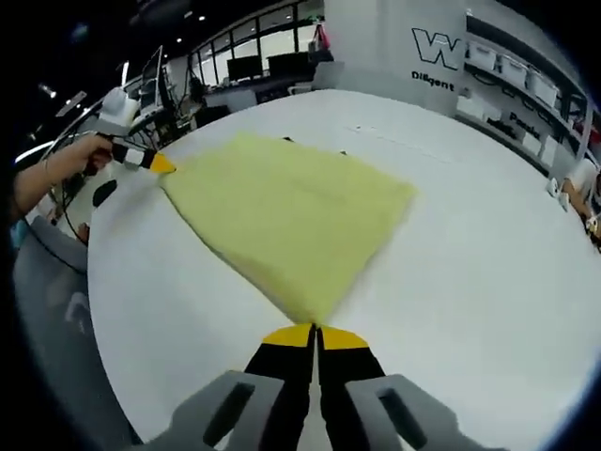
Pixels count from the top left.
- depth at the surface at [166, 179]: 283mm
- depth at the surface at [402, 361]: 106mm
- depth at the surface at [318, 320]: 129mm
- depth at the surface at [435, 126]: 456mm
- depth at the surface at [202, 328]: 126mm
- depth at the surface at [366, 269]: 158mm
